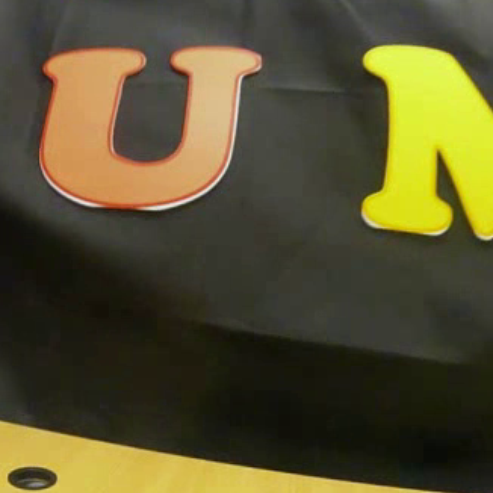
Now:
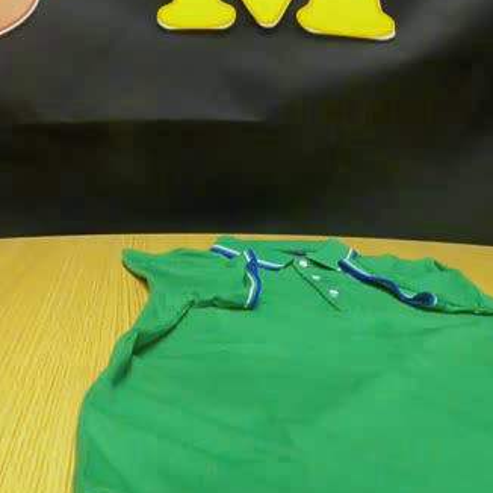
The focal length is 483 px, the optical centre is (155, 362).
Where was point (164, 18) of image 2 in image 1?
[369, 212]
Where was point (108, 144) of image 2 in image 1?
[288, 362]
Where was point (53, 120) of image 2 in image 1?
[235, 325]
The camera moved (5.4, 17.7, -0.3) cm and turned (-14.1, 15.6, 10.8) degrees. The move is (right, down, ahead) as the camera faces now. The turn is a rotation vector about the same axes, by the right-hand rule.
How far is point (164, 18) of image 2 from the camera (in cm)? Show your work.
In image 1: (369, 212)
Lens distortion: too large to triangulate
Depth by eye: about 51.3 cm
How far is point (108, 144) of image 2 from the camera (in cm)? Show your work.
In image 1: (288, 362)
Lens distortion: too large to triangulate
Depth by eye: about 60.7 cm
